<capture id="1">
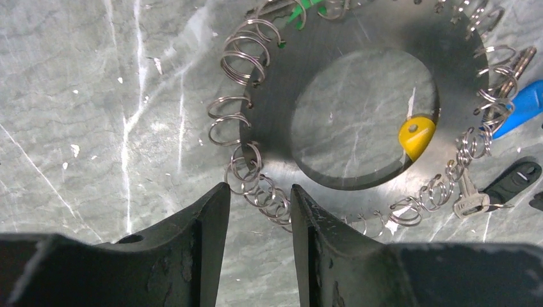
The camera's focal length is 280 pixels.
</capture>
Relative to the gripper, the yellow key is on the right.
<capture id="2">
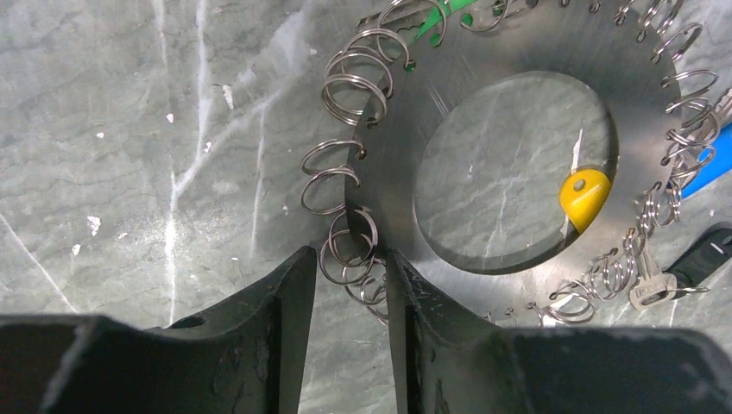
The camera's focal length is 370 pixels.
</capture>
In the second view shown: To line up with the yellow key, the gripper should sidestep right.
